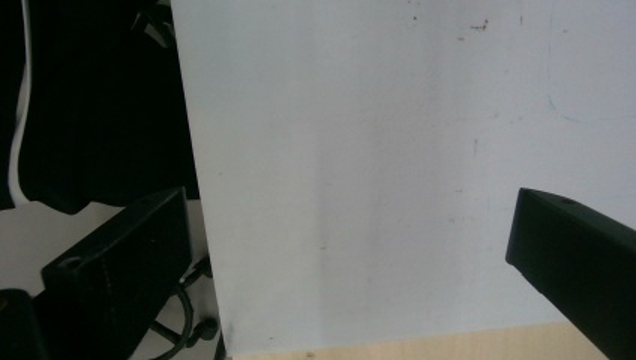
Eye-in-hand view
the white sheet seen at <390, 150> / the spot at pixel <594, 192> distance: 195 millimetres
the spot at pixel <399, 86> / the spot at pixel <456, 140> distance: 68 millimetres
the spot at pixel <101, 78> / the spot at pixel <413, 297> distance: 386 millimetres
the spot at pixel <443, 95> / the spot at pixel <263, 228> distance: 188 millimetres
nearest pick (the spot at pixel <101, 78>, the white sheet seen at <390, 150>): the white sheet seen at <390, 150>
